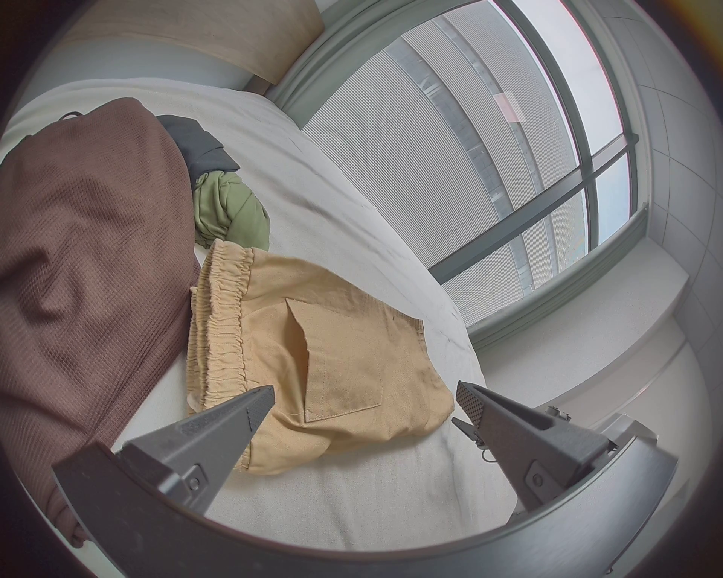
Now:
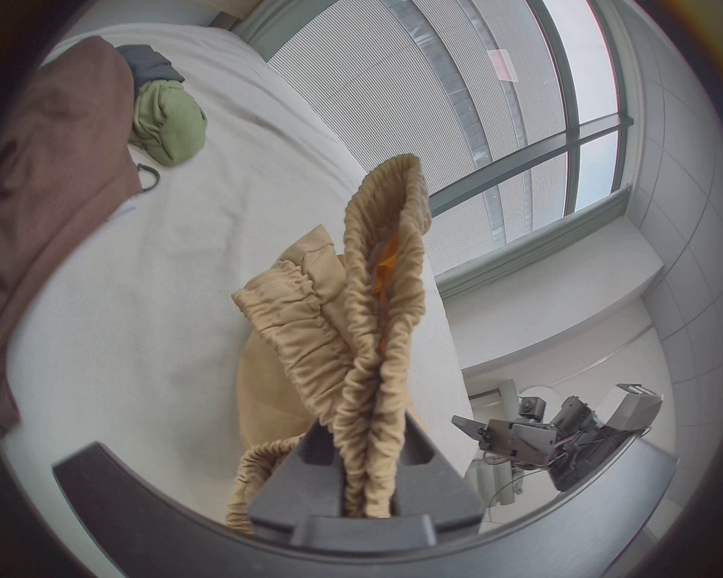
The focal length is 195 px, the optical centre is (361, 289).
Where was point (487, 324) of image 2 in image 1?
[524, 372]
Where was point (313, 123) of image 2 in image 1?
[348, 194]
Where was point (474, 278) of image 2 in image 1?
[506, 326]
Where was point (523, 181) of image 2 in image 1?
[544, 223]
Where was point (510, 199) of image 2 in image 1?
[533, 242]
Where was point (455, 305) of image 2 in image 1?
[491, 355]
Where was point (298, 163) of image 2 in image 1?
[346, 245]
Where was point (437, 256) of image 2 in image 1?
[467, 308]
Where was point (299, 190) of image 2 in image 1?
[352, 276]
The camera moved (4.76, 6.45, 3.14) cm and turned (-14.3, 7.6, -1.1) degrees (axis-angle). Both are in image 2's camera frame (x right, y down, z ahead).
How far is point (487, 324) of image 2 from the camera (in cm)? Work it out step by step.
Same point in image 1: (524, 372)
Lens distortion: too large to triangulate
Depth by eye ≈ 174.7 cm
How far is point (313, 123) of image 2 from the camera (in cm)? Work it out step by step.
Same point in image 1: (348, 194)
Lens distortion: too large to triangulate
Depth by eye ≈ 58.6 cm
